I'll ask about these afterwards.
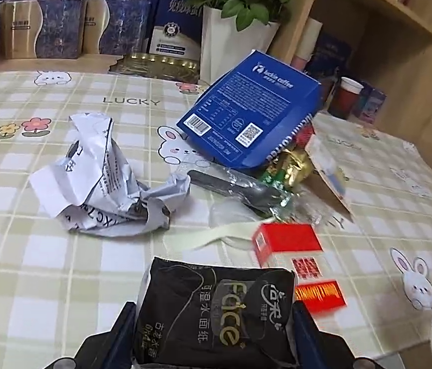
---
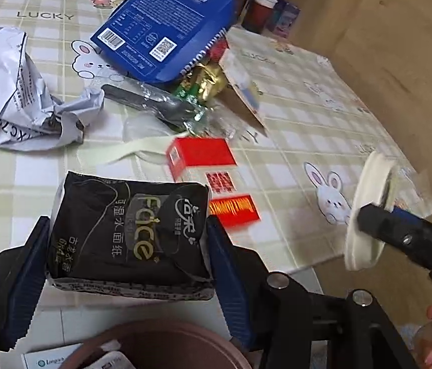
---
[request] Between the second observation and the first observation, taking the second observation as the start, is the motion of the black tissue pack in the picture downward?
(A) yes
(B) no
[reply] A
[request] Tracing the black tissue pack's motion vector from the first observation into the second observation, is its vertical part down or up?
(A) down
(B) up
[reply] B
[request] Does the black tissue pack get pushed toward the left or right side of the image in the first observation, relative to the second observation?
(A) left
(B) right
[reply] B
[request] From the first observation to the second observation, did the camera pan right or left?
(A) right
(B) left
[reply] A
